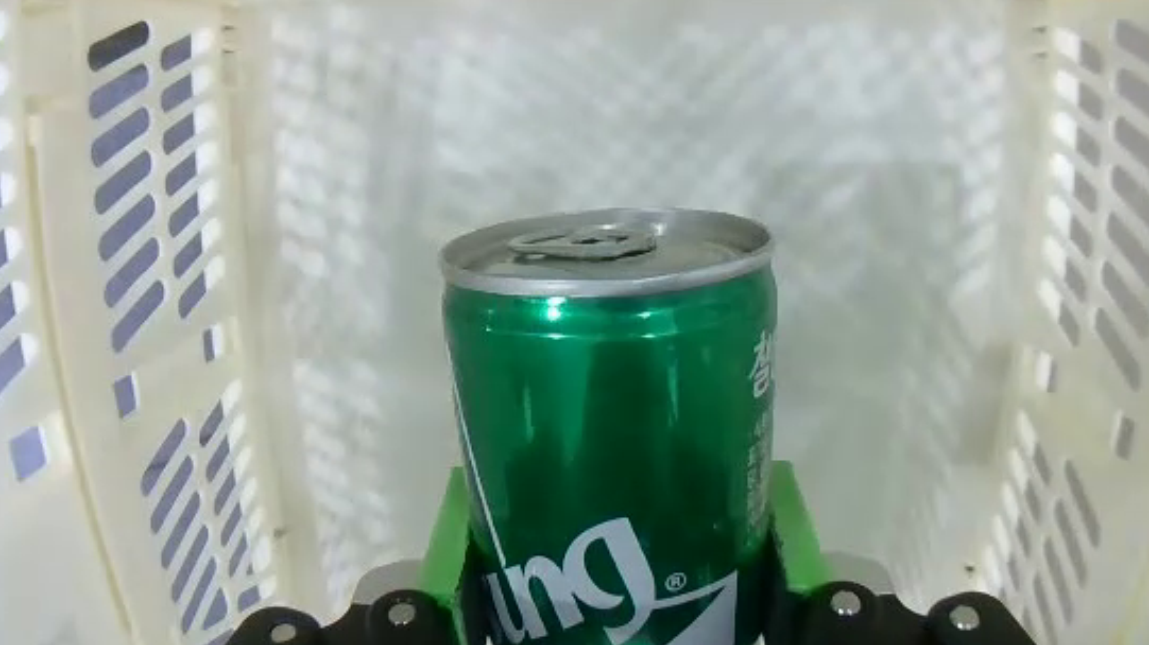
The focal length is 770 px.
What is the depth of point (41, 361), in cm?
13.6
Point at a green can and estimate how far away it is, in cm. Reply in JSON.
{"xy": [612, 332], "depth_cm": 10.0}
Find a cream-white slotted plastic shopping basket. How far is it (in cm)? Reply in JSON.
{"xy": [249, 41], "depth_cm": 20.6}
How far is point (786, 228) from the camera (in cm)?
20.5
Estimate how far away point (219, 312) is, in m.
0.21
